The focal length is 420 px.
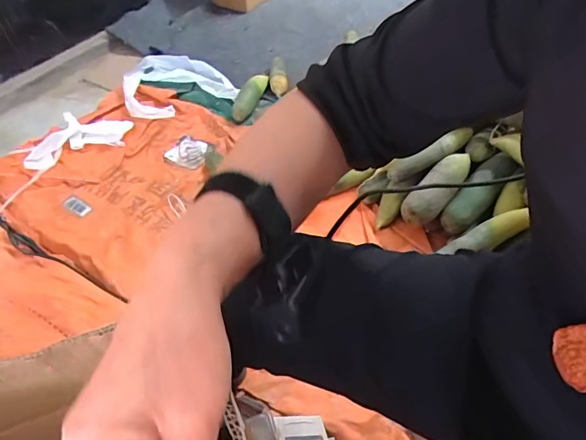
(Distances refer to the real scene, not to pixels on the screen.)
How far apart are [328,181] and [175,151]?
2.959 feet

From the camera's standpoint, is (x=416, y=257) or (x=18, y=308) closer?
(x=416, y=257)

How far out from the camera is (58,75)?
1509 mm

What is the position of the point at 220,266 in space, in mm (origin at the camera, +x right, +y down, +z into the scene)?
(-37, 24, 214)

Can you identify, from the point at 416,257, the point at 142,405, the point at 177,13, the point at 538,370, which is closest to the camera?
the point at 142,405

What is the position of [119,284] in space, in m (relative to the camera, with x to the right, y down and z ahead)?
(-0.351, 0.131, 0.846)

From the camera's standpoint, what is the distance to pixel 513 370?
0.332 m

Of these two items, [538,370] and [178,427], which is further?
[538,370]

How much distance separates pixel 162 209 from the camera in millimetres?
975

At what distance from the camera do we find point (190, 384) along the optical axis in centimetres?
18.1

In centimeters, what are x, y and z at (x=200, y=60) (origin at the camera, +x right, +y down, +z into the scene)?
(-29.2, -50.6, 132.8)

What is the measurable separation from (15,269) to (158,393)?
0.869m

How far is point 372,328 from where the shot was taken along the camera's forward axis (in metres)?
0.363

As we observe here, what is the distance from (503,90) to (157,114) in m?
1.078

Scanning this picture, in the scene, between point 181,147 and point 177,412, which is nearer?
point 177,412

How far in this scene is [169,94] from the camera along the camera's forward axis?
51.63 inches

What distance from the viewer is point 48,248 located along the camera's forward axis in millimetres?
907

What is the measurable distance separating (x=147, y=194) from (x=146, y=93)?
493 millimetres

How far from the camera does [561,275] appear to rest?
26.0 cm

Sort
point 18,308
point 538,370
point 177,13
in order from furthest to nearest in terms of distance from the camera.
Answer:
point 177,13, point 18,308, point 538,370

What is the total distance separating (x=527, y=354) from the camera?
31.0cm

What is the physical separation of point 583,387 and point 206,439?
20.3 cm

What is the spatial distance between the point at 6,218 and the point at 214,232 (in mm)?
1021
